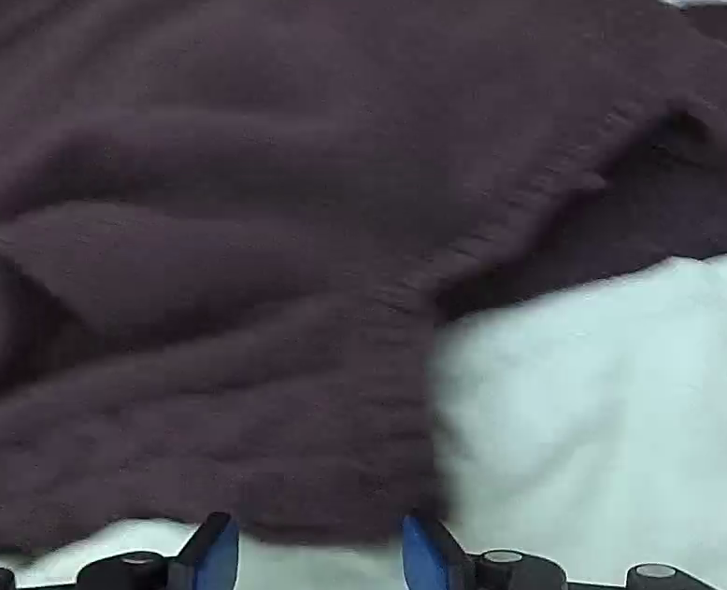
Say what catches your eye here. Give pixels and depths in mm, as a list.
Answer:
- dark brown knitted sweater (236, 119): 252 mm

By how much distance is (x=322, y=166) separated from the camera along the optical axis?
23.6cm

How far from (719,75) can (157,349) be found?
0.22 metres

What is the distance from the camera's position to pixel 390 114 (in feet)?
0.80

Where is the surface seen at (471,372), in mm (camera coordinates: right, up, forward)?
(33, -23, 214)

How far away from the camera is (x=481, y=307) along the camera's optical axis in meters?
0.22

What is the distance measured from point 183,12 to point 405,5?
13.2 cm

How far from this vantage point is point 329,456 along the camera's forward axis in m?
0.20

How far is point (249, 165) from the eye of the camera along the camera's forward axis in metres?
0.24

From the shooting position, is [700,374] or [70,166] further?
[70,166]

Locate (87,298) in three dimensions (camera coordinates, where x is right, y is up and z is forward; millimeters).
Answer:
(-95, 0, 234)

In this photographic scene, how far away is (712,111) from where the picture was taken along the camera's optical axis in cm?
20.9

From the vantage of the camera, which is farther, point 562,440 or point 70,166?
point 70,166

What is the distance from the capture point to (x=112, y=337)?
239 millimetres

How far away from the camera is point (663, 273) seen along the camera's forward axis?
21.0cm

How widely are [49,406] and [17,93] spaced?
222 mm

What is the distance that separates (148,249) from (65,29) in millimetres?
237
